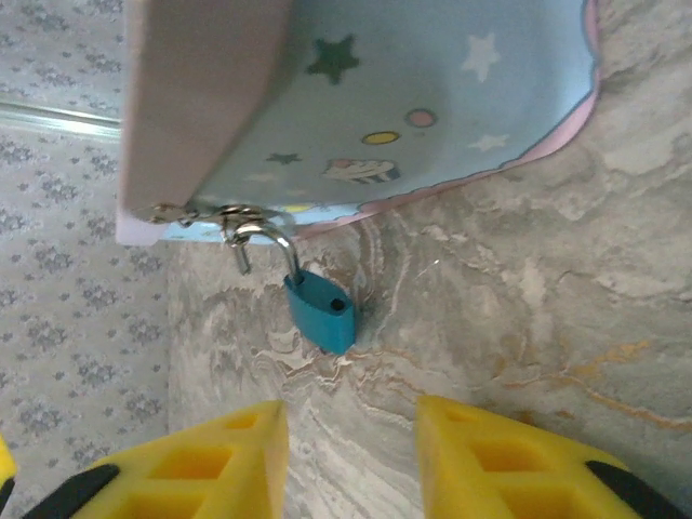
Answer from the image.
aligned with the small blue padlock at (321, 310) within 0.89 in?
yes

